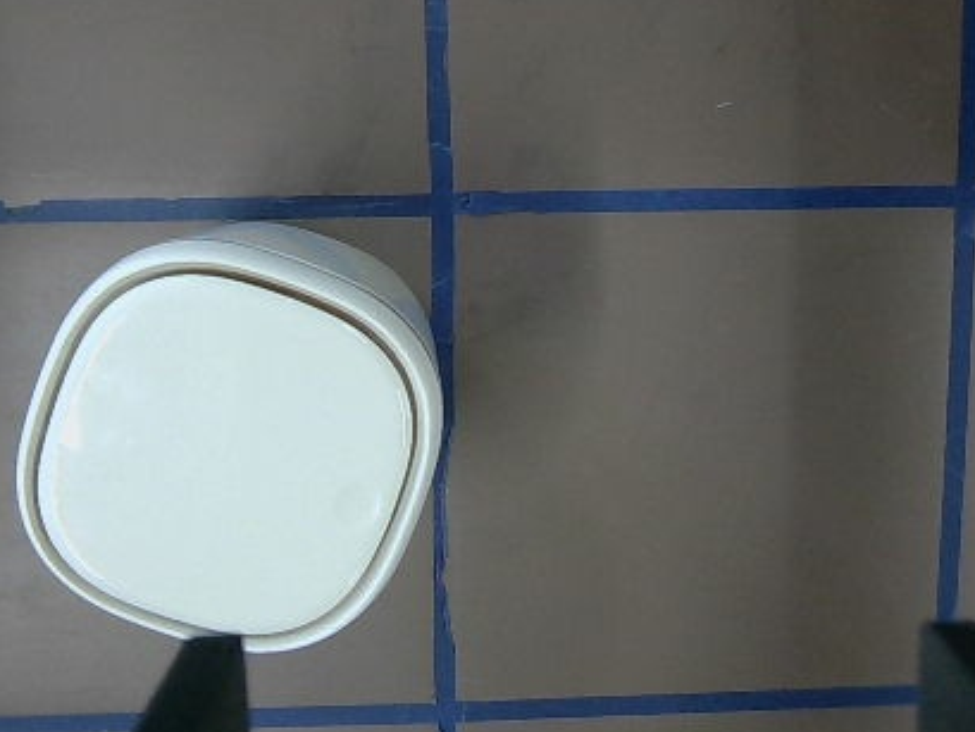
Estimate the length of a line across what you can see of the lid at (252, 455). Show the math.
Actual size ≈ 12.9 cm
Edges: (30, 413), (423, 489)
Size in pixels = √((423 − 30)² + (489 − 413)²) = 400 px
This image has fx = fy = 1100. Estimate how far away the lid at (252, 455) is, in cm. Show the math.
Depth = focal length × actual size / size in pixels = 1100 × 12.9 / 400 = 35.5 cm
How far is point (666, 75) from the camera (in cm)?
48.5
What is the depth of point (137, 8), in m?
0.469
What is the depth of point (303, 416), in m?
0.357
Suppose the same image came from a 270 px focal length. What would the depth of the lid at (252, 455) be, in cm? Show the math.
Depth = focal length × actual size / size in pixels = 270 × 12.9 / 400 = 8.7 cm
